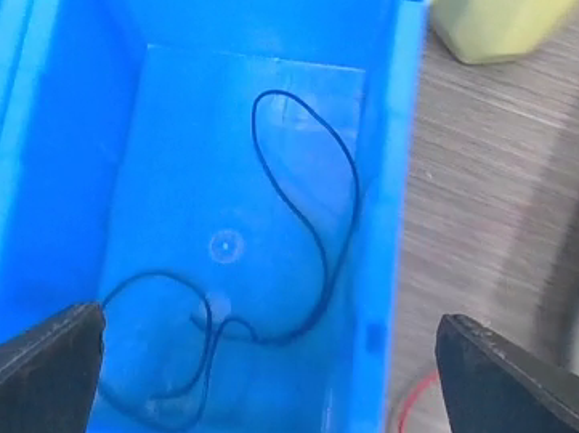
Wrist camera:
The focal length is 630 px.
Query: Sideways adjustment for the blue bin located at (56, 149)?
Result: 0.090 m left
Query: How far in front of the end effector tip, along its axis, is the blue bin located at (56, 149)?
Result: approx. 0.118 m
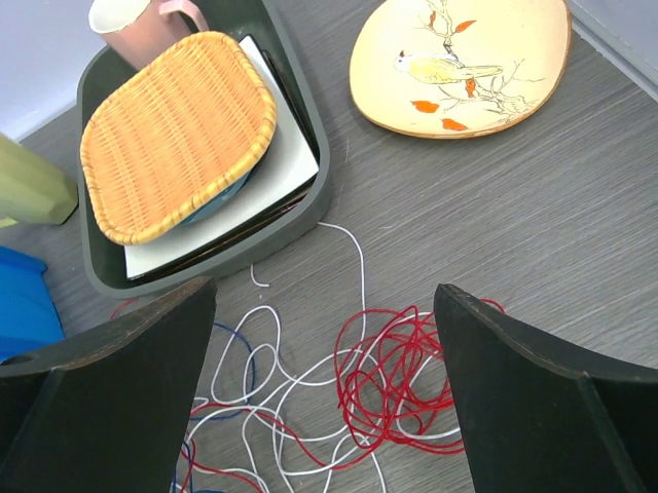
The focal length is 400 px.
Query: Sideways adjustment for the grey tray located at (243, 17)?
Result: 0.103 m left
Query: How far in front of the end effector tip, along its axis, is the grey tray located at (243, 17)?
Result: approx. 0.429 m
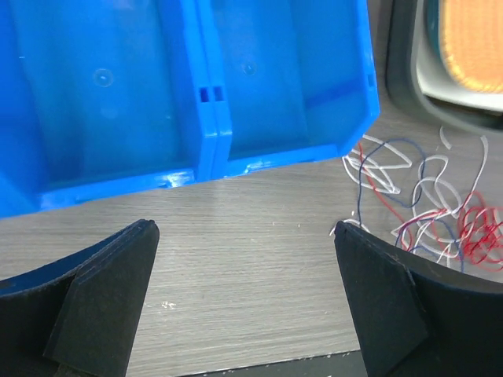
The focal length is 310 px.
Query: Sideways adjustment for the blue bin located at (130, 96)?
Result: 0.116 m left
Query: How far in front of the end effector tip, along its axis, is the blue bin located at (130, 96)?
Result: approx. 0.185 m
